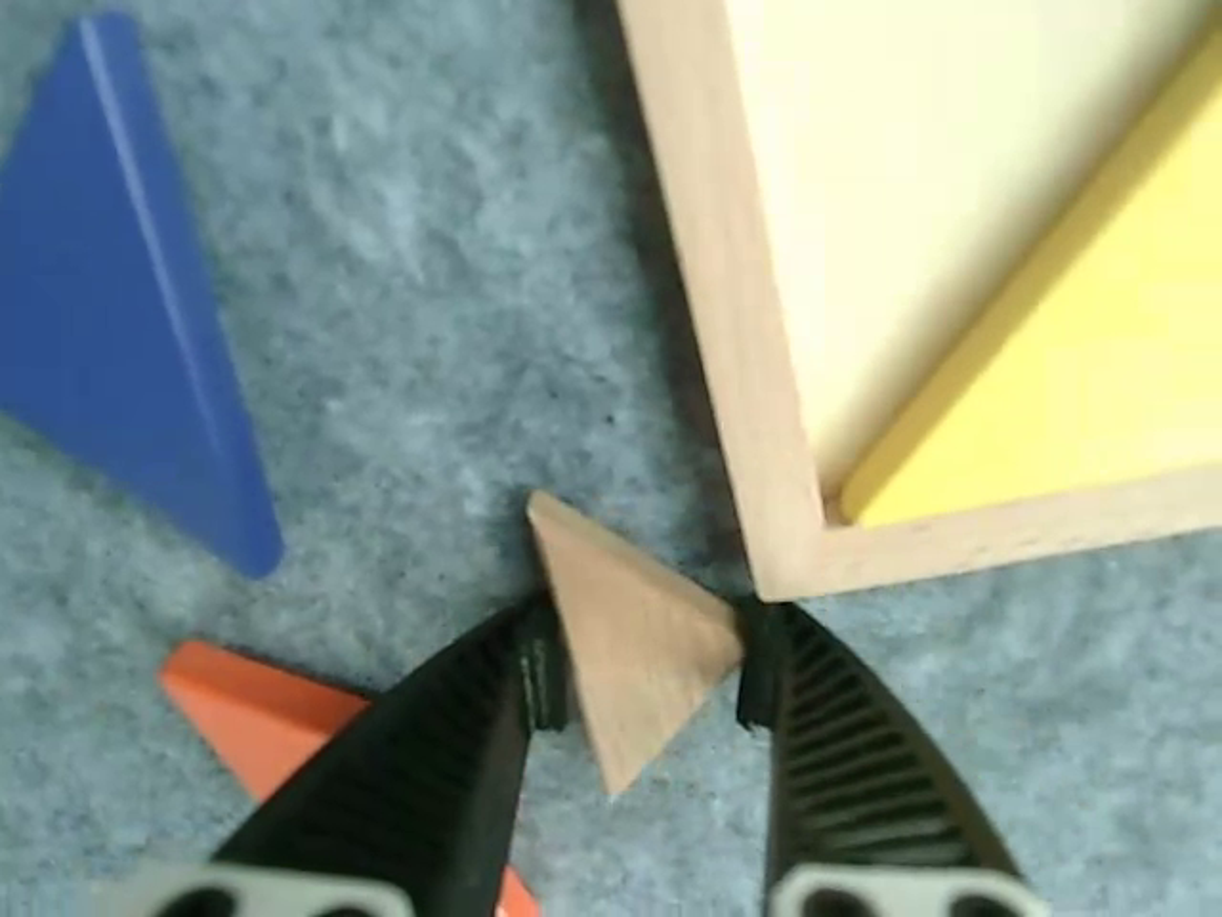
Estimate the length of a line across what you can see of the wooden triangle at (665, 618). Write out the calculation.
True span ≈ 2.1 cm
Opposite edges: (568, 645), (725, 603)
Apparent span = √((725 − 568)² + (645 − 603)²) = 163 px
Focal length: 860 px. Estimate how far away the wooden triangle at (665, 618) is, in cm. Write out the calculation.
Distance from the camera = focal length × true span ÷ apparent span = 860 × 2.1 ÷ 163 = 11.1 cm
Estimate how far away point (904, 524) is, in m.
0.102
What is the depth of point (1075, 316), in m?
0.090
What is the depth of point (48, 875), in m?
0.151
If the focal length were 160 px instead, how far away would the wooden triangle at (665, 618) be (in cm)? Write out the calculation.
Distance from the camera = focal length × true span ÷ apparent span = 160 × 2.1 ÷ 163 = 2.1 cm
